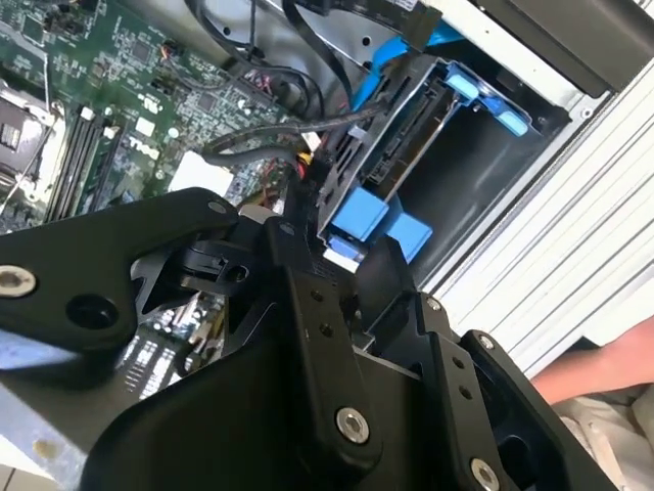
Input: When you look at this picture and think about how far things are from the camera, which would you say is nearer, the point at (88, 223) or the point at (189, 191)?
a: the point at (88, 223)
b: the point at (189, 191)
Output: a
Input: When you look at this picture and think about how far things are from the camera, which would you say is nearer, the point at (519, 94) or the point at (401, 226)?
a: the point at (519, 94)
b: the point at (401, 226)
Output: a
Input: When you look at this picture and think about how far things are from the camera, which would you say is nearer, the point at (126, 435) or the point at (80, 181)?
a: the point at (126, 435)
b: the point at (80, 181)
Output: a
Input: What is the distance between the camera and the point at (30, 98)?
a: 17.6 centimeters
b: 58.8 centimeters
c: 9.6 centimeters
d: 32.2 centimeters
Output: d
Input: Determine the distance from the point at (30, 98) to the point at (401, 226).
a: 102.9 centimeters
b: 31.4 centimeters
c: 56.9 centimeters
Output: b
